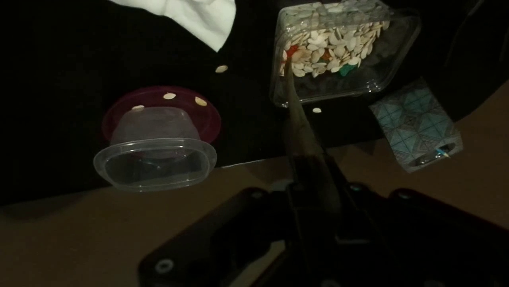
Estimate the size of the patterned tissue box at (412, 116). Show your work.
Physical size ≈ 15.2 cm
Opposite edges: (399, 90), (435, 161)
Size in the image = √((435 - 399)² + (161 - 90)²) = 80 px
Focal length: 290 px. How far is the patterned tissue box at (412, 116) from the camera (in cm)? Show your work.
Distance = focal length · physical size / size in the image = 290 · 15.2 / 80 = 55.1 cm
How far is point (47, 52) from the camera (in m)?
0.343
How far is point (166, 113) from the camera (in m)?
0.437
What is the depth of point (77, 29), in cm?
32.7
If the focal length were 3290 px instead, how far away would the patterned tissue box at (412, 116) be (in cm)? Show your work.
Distance = focal length · physical size / size in the image = 3290 · 15.2 / 80 = 625.1 cm
